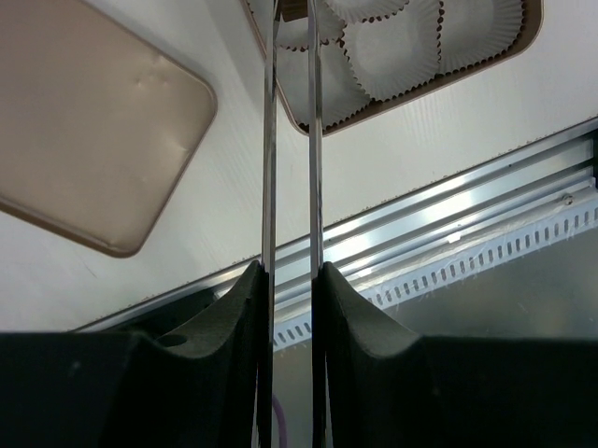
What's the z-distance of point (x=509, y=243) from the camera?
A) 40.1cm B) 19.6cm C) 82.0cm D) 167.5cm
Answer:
A
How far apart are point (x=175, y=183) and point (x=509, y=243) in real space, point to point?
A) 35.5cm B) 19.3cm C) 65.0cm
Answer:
A
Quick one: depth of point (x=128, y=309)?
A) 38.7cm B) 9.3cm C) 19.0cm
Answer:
A
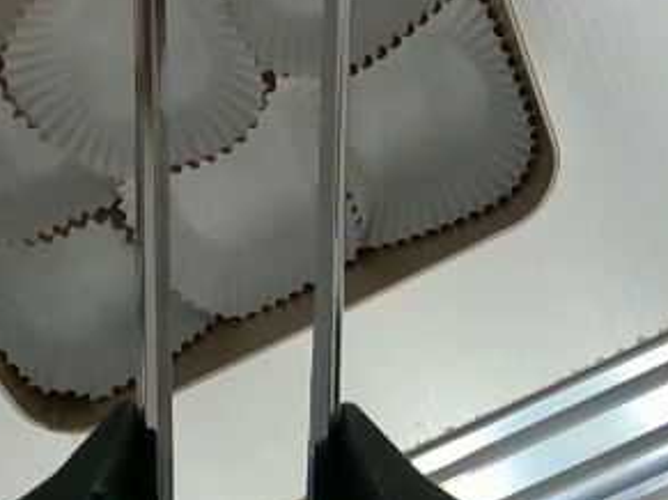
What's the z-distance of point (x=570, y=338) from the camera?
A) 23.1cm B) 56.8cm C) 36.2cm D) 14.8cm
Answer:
C
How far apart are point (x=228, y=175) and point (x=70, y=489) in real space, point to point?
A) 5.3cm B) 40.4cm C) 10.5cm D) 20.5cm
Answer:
D
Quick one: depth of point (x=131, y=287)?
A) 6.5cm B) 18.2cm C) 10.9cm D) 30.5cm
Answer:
D
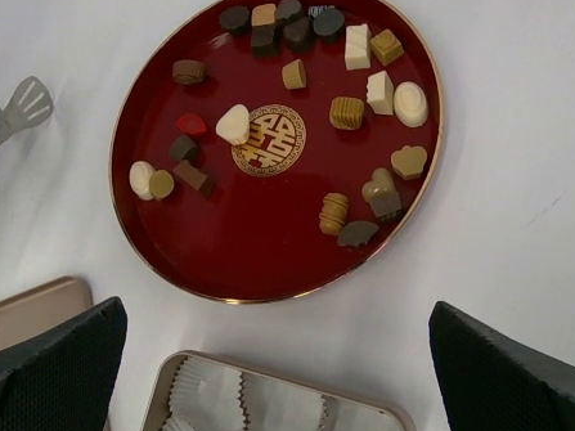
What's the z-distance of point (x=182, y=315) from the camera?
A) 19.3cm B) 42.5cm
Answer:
B
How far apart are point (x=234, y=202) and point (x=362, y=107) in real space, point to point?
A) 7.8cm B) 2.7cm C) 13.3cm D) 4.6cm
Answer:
C
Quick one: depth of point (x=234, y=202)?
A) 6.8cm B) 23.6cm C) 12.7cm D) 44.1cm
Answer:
D
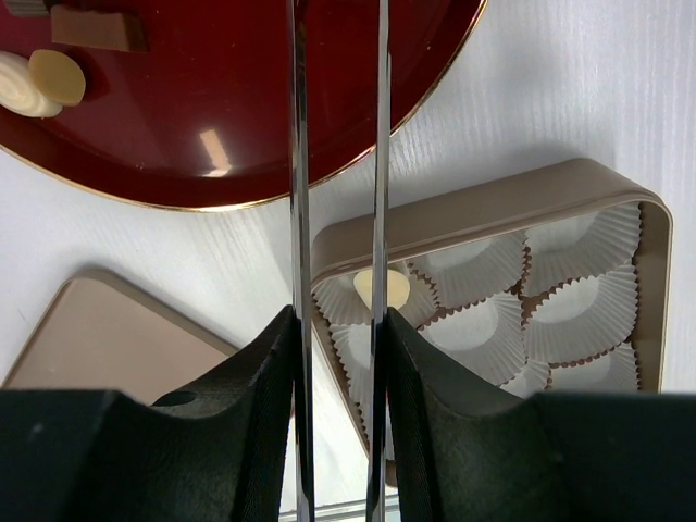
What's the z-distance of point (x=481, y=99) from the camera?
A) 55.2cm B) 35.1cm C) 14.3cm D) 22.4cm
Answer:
D
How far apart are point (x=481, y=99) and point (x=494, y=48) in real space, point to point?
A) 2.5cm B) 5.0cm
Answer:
A
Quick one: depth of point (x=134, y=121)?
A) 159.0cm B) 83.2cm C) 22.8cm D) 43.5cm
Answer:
C
